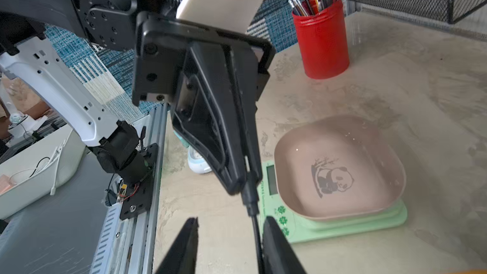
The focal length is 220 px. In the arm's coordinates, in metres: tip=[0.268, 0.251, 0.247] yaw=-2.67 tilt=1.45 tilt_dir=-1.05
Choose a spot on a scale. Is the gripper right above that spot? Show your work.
Scale: at (301, 229)
Going straight down, the gripper lands: below the image
Error right in the image ≈ 0.016 m
Error up in the image ≈ 0.117 m
Image right, in the arm's axes = (cos(yaw), sin(yaw)) = (cos(-2.67), sin(-2.67)) = (-0.891, -0.454)
Image up, in the arm's axes = (-sin(yaw), cos(yaw)) = (0.454, -0.891)
Move = error right × image right + error up × image up = 0.016 × (-0.891, -0.454) + 0.117 × (0.454, -0.891) = (0.039, -0.112) m
Target = tip + move = (0.268, 0.251) + (0.039, -0.112) = (0.307, 0.139) m
Length of the move = √(0.039² + (-0.112)²) = 0.119 m
Lined up (within 0.02 m)? 0.119 ≥ 0.02, so no
